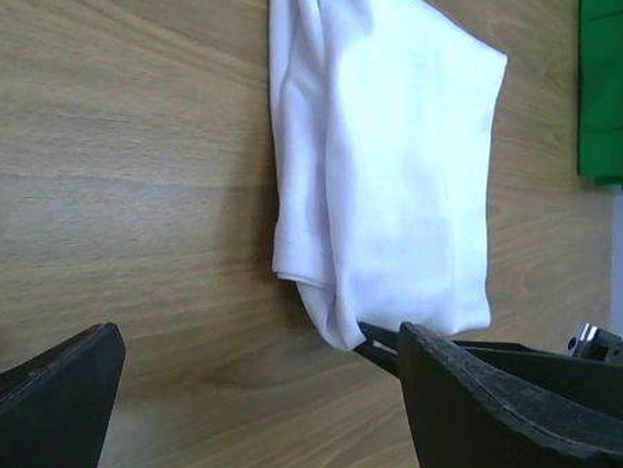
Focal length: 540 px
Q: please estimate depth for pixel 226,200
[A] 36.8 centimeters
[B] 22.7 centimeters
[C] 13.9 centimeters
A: B
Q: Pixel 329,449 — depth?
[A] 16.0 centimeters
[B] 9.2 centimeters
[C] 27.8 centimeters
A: C
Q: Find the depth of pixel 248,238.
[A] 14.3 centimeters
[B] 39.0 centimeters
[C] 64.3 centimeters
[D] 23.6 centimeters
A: D
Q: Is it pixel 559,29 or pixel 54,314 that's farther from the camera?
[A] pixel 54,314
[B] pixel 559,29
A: B
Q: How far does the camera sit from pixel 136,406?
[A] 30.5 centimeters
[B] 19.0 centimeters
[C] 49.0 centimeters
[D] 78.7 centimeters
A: B
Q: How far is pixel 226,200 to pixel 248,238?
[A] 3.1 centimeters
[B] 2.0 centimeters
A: B
